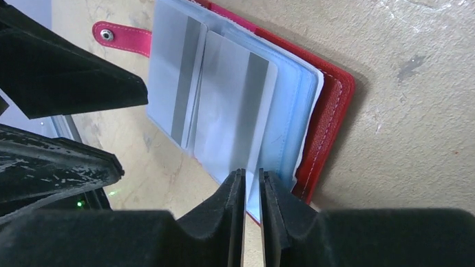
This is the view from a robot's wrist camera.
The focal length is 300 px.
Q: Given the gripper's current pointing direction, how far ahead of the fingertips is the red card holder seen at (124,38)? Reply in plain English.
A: The approach depth from the fingertips to the red card holder seen at (124,38) is about 11.6 cm.
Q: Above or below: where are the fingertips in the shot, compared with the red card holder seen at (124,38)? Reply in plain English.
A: In the shot, the fingertips are below the red card holder seen at (124,38).
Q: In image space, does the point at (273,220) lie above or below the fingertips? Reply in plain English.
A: The point at (273,220) appears below the fingertips in the photo.
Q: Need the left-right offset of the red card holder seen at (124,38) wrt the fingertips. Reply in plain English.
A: The left/right displacement of the red card holder seen at (124,38) relative to the tool tip is 10.0 cm to the left.
